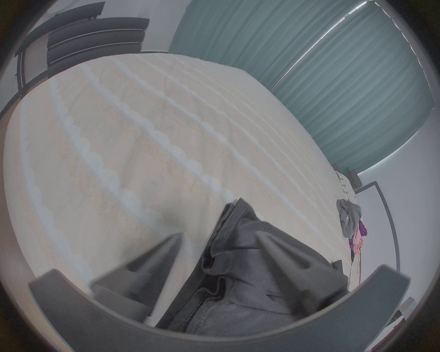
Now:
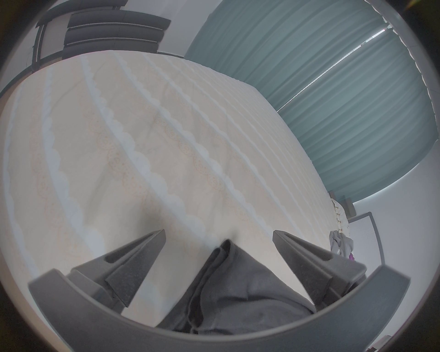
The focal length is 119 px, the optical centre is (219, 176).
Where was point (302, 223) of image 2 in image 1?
[306, 187]
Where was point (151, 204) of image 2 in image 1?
[175, 167]
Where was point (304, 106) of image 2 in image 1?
[296, 82]
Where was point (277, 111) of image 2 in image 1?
[271, 89]
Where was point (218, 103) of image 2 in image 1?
[213, 88]
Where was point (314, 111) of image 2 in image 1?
[307, 86]
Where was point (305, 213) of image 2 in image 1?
[308, 180]
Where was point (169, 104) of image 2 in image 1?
[172, 94]
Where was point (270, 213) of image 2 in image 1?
[274, 176]
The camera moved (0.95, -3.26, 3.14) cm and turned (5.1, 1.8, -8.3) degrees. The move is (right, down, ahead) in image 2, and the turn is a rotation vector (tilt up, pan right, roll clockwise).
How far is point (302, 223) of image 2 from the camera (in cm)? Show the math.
Same point in image 1: (306, 187)
Lens distortion: too large to triangulate
Depth by eye ≈ 27.7 cm
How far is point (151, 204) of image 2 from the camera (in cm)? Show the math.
Same point in image 1: (175, 167)
Lens distortion: too large to triangulate
Depth by eye ≈ 10.1 cm
